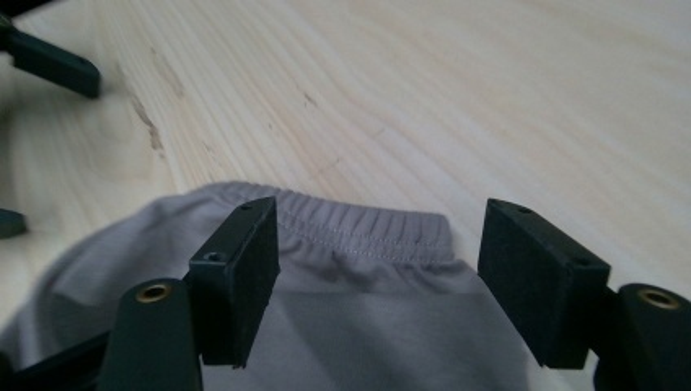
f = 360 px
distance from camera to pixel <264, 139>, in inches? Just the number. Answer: 7.1
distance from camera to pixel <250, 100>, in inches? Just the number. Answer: 7.7
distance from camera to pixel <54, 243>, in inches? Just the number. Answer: 6.5
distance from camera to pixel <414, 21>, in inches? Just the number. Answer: 8.4
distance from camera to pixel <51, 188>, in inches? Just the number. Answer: 7.2
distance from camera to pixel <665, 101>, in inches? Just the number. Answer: 6.4
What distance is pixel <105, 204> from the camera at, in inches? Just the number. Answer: 6.8
